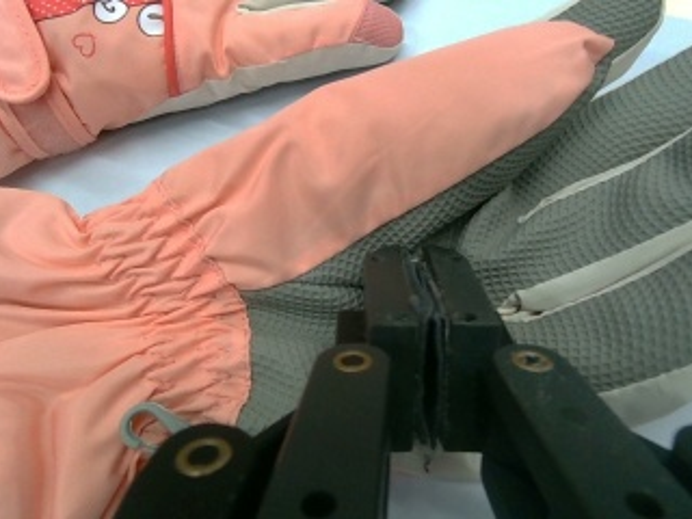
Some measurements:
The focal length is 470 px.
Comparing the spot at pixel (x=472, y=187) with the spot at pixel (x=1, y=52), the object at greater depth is the spot at pixel (x=1, y=52).
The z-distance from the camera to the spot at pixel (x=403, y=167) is 100 mm.
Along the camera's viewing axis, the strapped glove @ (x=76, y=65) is 154 mm out.
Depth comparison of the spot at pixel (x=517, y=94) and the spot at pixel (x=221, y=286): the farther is the spot at pixel (x=221, y=286).
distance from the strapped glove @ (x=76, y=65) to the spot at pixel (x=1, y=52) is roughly 22 mm
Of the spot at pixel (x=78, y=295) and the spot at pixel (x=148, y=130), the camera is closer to the spot at pixel (x=78, y=295).
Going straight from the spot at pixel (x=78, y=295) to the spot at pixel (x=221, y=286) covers 33 mm.
